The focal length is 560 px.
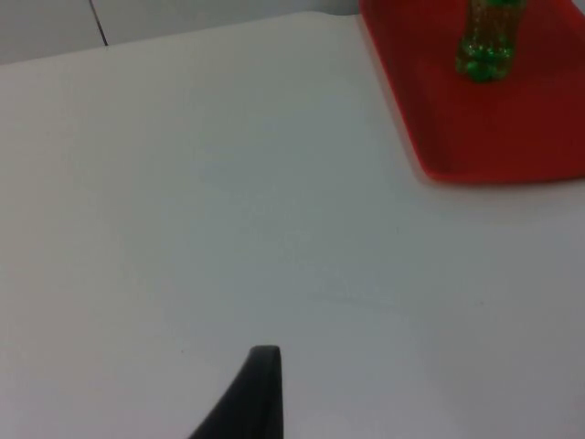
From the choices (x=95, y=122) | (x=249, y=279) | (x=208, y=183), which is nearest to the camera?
(x=249, y=279)

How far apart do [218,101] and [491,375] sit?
1.304 ft

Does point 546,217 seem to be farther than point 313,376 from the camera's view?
Yes

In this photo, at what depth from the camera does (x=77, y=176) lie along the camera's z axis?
0.557 m

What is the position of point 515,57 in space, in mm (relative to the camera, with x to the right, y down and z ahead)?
(251, -197, 645)

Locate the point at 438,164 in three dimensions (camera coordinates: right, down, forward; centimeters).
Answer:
(13.7, -6.3, 54.0)

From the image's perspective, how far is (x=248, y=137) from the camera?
58.3 cm

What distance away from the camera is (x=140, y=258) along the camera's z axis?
48.9 centimetres

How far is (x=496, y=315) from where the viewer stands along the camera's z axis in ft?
1.435

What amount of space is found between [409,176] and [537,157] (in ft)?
0.408

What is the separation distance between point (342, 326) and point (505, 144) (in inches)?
10.31

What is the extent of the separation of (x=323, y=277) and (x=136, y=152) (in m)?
0.246

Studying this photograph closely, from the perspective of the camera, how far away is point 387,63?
63.3 centimetres

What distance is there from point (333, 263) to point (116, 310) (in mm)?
182

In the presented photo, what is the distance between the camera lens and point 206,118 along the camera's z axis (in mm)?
606

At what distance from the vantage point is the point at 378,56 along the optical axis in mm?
663

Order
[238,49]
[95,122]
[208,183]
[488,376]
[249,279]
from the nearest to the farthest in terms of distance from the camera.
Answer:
1. [488,376]
2. [249,279]
3. [208,183]
4. [95,122]
5. [238,49]

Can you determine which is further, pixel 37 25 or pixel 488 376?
pixel 37 25

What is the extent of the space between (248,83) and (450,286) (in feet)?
1.098

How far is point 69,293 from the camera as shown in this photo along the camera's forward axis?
1.539ft

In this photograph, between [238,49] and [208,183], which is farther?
[238,49]

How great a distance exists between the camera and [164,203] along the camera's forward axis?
0.529 meters

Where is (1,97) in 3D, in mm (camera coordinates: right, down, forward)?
(-336, -151, 646)
